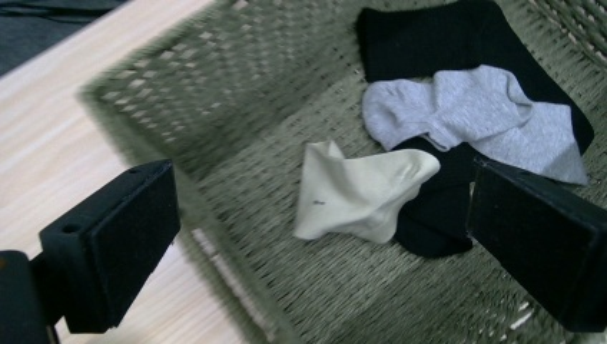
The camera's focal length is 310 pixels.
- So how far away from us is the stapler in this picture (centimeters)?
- I can't see the stapler here.
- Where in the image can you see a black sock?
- (431, 35)
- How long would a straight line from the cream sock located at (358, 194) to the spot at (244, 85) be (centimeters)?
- About 13.6 cm apart.
